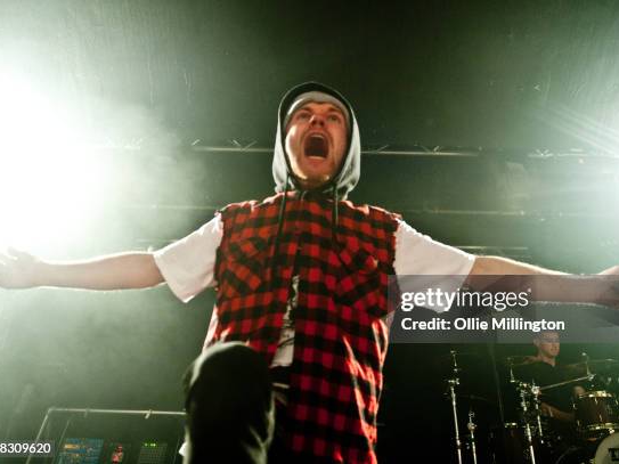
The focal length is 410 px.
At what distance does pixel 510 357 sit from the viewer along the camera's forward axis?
193 inches

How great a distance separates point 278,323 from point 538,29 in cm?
327

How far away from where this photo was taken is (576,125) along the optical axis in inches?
154

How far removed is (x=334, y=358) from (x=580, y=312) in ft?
16.7

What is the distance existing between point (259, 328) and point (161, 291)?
4.29 meters

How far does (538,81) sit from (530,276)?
2750mm

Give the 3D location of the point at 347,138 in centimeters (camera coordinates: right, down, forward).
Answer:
(18, -44, 193)

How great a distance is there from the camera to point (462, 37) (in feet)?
10.6

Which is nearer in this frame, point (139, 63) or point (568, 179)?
point (139, 63)

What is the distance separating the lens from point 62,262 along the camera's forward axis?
1.52 metres

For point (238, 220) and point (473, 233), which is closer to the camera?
point (238, 220)

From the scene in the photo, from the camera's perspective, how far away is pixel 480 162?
426 centimetres

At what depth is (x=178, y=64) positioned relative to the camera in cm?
350

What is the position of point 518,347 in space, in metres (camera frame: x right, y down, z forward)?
(2.95, 1.63, 5.70)

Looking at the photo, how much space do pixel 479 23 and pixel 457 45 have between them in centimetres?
21

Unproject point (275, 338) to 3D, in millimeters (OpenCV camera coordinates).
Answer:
(-98, 305, 1188)

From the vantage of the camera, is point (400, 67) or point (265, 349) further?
point (400, 67)

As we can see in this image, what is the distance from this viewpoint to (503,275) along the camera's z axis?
152 cm

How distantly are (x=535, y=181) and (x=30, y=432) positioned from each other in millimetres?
6033

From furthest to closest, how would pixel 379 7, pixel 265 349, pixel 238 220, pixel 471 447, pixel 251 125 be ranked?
pixel 471 447, pixel 251 125, pixel 379 7, pixel 238 220, pixel 265 349

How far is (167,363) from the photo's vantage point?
16.1 ft

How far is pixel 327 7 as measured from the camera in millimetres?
3091

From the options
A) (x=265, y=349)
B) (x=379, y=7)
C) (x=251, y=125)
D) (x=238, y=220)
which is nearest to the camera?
(x=265, y=349)
